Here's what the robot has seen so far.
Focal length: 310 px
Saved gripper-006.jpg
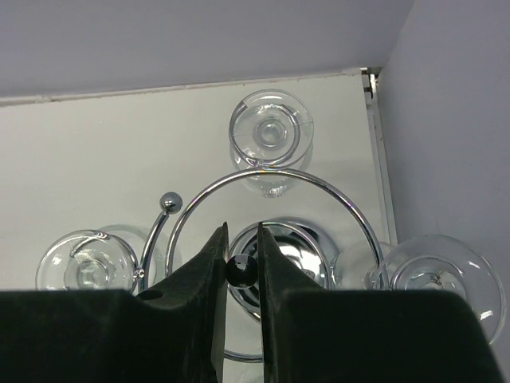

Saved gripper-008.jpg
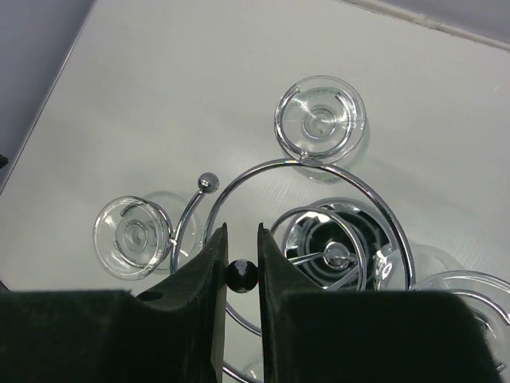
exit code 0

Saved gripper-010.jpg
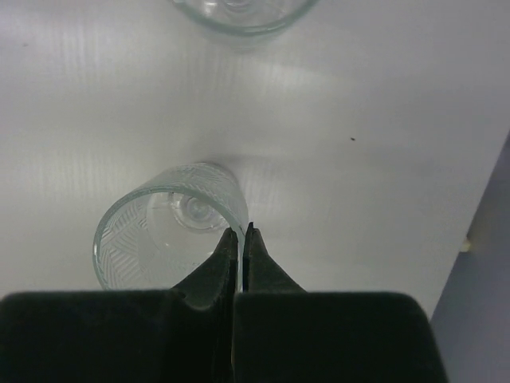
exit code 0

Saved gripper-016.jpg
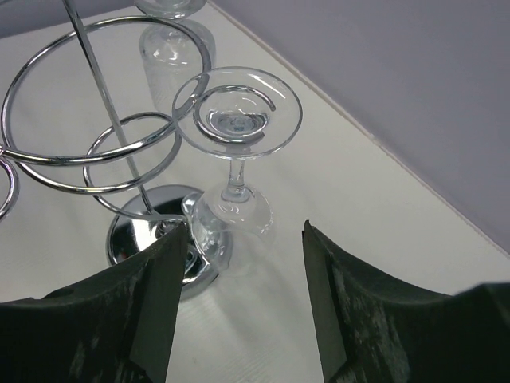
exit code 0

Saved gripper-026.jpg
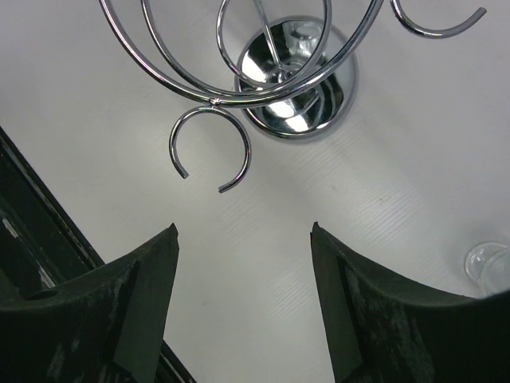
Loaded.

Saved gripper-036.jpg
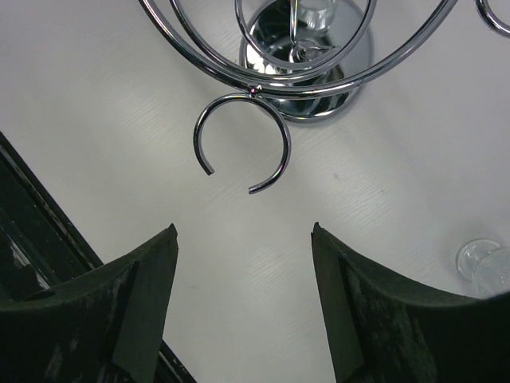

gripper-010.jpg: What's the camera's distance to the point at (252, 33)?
Approx. 21.0 cm.
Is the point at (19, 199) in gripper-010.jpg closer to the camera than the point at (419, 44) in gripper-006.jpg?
Yes.
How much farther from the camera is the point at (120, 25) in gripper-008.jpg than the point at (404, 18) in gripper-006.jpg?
21.0 cm.
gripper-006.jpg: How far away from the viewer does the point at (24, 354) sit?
Approx. 3.0 cm.
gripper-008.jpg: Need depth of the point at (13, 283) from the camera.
Approx. 60.2 cm.
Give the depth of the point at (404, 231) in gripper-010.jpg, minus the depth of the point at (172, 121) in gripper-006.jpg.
-21.2 cm.
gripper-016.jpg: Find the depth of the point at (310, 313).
Approx. 34.4 cm.
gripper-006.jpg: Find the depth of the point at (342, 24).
Approx. 38.3 cm.
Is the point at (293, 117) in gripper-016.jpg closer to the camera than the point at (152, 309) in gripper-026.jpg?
No.
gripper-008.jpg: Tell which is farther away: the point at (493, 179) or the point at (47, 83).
The point at (47, 83).
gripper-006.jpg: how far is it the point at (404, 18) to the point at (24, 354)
Approx. 46.2 cm.
